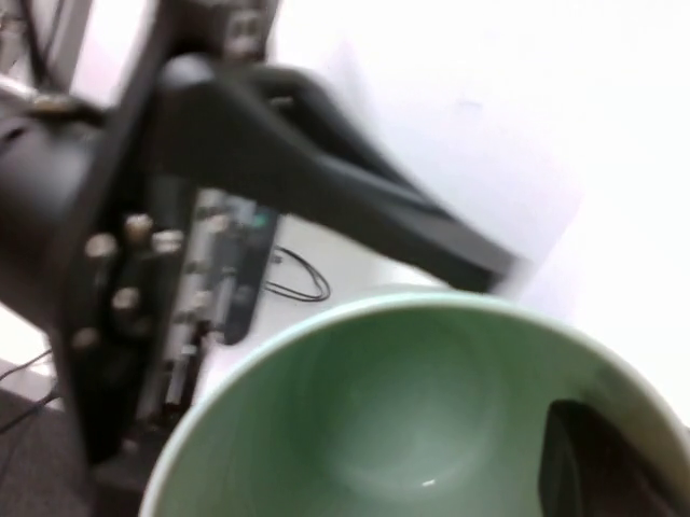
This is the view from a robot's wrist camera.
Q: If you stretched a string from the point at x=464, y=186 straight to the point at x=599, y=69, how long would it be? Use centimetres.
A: Around 16.0 centimetres.
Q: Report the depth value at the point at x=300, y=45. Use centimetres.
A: About 71.2 centimetres.
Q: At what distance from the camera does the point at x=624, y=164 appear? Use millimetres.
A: Estimated at 597 millimetres.
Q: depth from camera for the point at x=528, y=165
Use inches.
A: It's about 24.8 inches away.
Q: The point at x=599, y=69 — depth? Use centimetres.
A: The point at x=599, y=69 sits about 60.0 centimetres away.
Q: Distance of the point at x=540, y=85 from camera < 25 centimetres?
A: No
